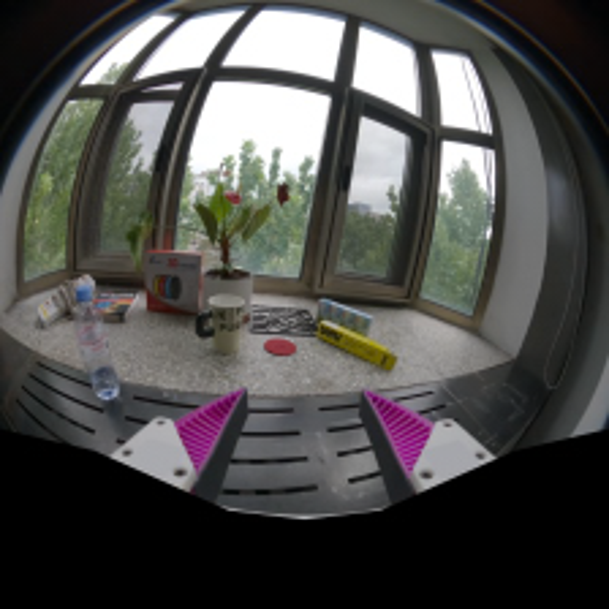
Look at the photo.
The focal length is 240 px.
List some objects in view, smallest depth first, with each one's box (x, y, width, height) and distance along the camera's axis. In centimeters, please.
1. mug: [196, 294, 49, 59]; 53.2 cm
2. green plant: [125, 212, 30, 60]; 59.0 cm
3. book: [92, 291, 47, 33]; 61.0 cm
4. red round coaster: [264, 340, 32, 16]; 65.2 cm
5. white flower pot: [201, 272, 52, 52]; 67.4 cm
6. yellow box: [318, 321, 79, 49]; 67.9 cm
7. white and red box: [144, 250, 60, 65]; 69.7 cm
8. green plant: [193, 179, 95, 98]; 70.6 cm
9. black patterned trivet: [250, 304, 65, 33]; 82.5 cm
10. light blue box: [318, 299, 54, 38]; 83.0 cm

